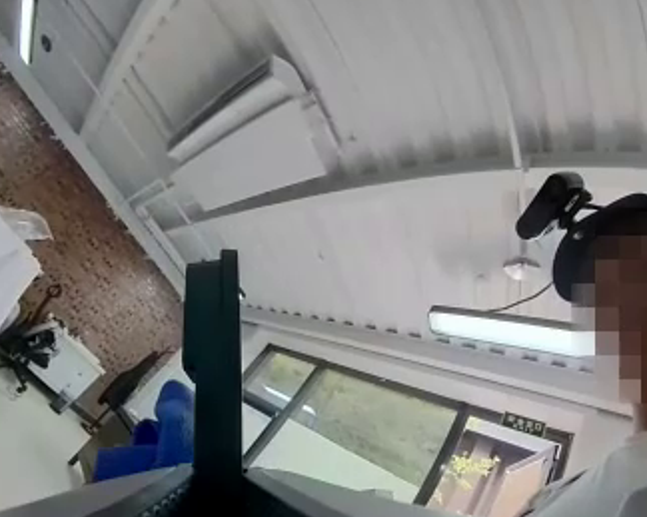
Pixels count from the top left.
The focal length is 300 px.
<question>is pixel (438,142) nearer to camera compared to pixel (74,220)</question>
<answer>yep</answer>
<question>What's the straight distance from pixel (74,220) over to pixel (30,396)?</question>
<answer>2.34 meters</answer>
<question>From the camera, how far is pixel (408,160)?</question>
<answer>1.96 meters</answer>
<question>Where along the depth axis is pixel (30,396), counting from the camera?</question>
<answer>1.90 meters</answer>
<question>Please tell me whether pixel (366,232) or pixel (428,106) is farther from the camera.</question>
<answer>pixel (366,232)</answer>
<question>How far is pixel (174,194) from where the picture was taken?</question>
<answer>3.06 meters</answer>
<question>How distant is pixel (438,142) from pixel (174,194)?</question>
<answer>2.57 meters</answer>
